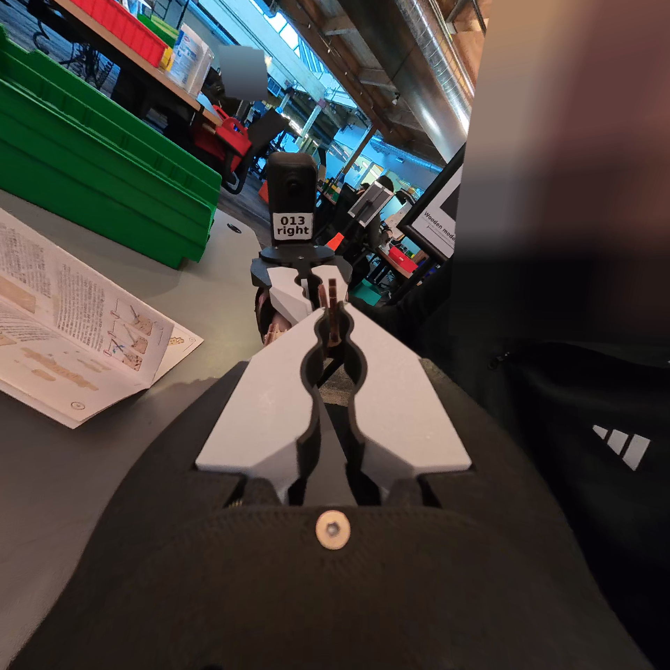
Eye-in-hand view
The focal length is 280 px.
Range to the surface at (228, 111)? Looks like 244.7 cm.
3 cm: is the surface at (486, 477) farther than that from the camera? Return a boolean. true
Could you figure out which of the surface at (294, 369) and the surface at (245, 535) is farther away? The surface at (294, 369) is further.
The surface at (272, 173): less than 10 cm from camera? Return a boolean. false
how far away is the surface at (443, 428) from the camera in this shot 7.2 cm, roughly.
